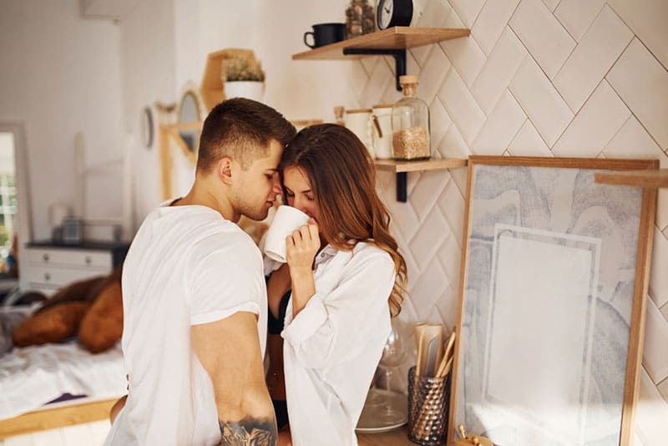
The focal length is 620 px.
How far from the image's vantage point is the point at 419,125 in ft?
5.42

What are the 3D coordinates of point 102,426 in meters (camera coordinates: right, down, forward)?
(-1.12, 0.99, 3.01)

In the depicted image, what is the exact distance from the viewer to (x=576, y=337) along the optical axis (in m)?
1.35

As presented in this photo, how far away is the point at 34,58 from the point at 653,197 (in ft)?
18.3

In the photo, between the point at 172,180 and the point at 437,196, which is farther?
the point at 172,180

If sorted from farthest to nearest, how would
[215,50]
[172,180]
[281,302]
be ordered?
[172,180], [215,50], [281,302]

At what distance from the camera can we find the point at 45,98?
219 inches

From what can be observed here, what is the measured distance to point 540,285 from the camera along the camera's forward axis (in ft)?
4.71

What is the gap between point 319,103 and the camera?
2.36m

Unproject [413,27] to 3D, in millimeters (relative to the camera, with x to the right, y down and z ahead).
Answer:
(194, -475, 1514)

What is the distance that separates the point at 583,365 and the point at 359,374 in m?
0.53

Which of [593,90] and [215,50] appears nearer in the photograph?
[593,90]

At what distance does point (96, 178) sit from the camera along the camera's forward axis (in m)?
5.69

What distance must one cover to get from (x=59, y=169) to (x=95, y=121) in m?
0.54

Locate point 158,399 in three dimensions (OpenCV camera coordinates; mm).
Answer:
(-397, 399, 1404)

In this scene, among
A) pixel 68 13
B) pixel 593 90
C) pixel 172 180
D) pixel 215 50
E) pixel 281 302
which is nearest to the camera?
pixel 593 90

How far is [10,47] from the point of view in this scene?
5395 mm

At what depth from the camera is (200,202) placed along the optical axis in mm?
1531

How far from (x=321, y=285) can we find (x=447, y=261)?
42cm

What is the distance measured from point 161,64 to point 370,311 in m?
3.89

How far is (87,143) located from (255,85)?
375 cm

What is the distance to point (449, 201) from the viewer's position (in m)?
1.74

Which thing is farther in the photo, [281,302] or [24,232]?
[24,232]
